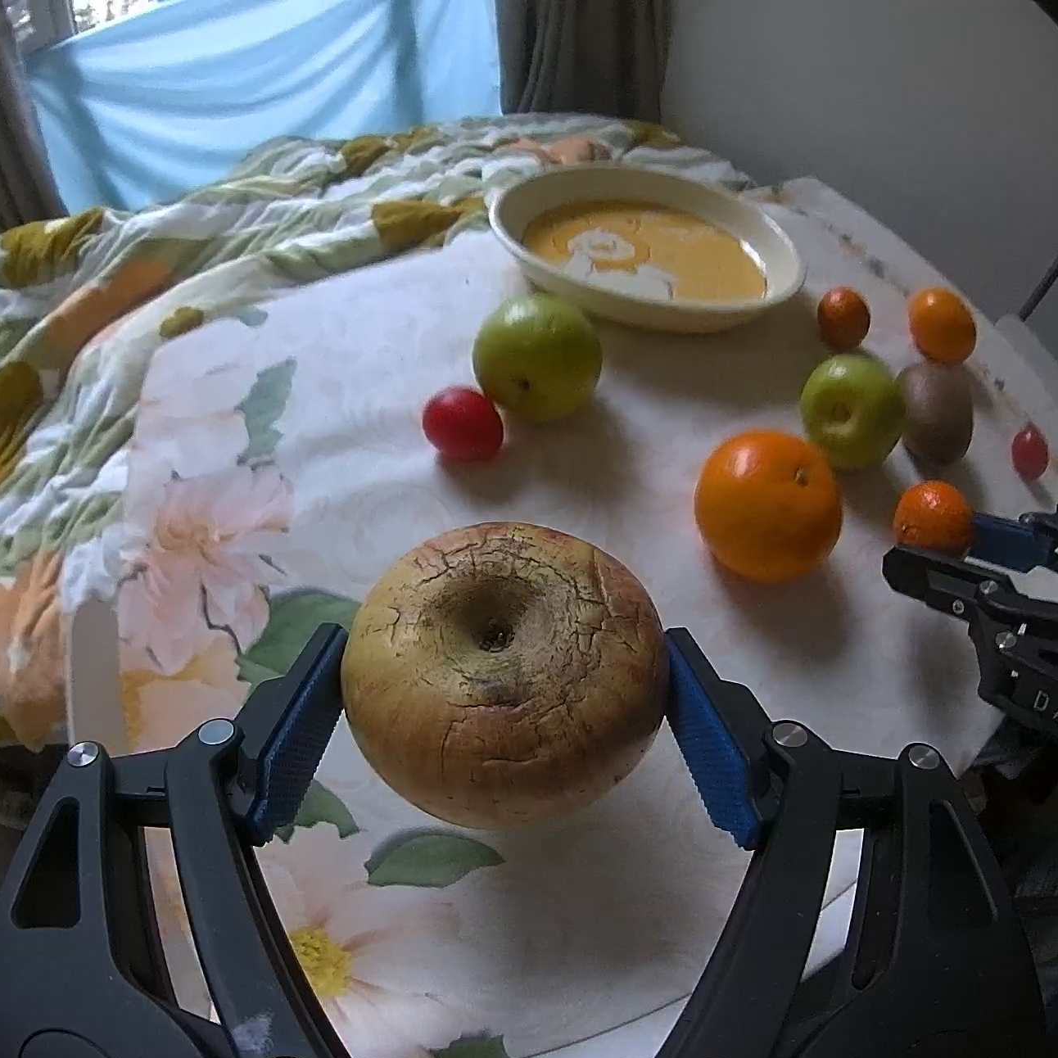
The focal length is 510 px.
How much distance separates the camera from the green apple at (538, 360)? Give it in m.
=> Roughly 0.187 meters.
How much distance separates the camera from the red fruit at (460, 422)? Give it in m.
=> Roughly 0.195 meters.
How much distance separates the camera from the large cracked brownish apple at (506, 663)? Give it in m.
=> Roughly 0.088 meters.
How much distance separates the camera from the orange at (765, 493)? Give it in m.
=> Roughly 0.151 meters.
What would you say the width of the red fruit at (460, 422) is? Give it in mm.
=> Maybe 32 millimeters.
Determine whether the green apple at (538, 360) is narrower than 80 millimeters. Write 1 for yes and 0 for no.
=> 1
